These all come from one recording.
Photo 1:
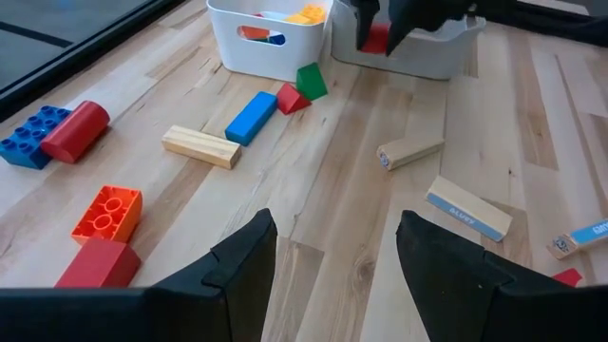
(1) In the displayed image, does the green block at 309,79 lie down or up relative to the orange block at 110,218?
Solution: up
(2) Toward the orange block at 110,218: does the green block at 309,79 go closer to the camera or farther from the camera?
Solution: closer
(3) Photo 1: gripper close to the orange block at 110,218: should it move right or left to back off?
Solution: right
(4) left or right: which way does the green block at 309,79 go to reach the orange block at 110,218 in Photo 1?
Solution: left
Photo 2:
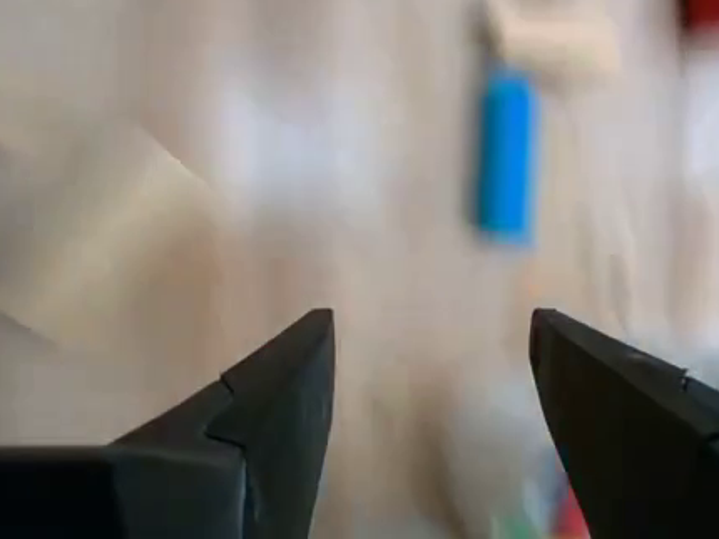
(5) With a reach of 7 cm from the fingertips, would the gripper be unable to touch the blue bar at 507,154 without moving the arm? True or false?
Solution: true
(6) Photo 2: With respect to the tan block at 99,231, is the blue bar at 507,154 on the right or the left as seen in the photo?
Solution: right
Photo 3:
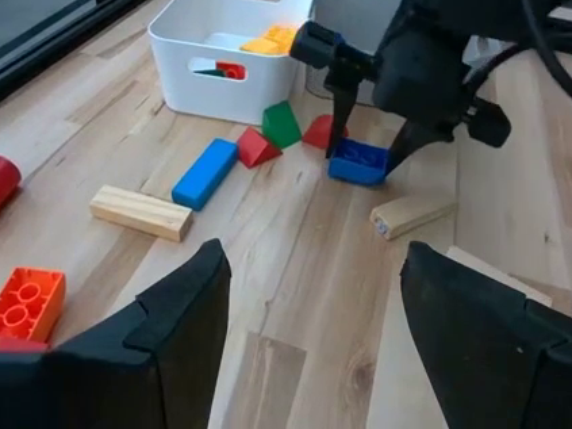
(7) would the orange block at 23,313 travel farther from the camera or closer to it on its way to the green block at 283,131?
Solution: farther
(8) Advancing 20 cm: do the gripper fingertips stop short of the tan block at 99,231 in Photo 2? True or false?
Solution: false
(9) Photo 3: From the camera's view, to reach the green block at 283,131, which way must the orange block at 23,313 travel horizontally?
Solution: right
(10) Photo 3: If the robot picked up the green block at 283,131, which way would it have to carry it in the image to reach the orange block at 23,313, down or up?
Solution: down
